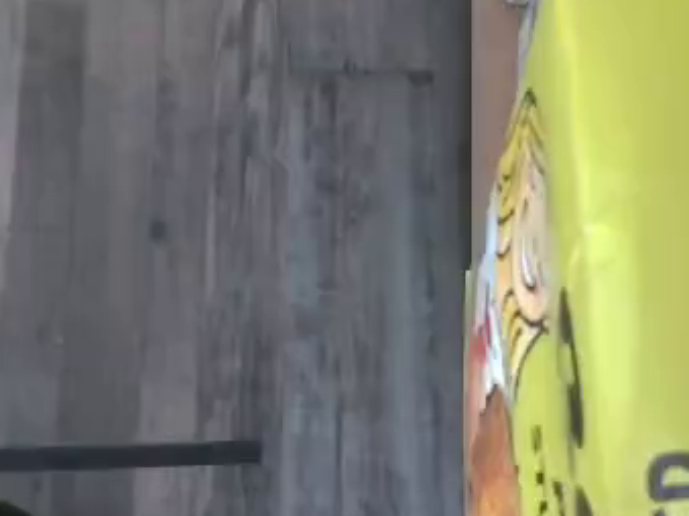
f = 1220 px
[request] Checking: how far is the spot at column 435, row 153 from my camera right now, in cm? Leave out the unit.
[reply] 112.4
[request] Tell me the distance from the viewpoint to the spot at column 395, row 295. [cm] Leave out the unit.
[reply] 108.0
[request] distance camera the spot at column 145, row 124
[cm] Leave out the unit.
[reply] 113.1
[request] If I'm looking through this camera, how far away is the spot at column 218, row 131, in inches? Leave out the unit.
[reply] 44.4
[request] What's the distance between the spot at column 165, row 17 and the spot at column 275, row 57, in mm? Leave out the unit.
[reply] 109
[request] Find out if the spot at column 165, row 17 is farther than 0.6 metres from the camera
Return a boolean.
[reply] true
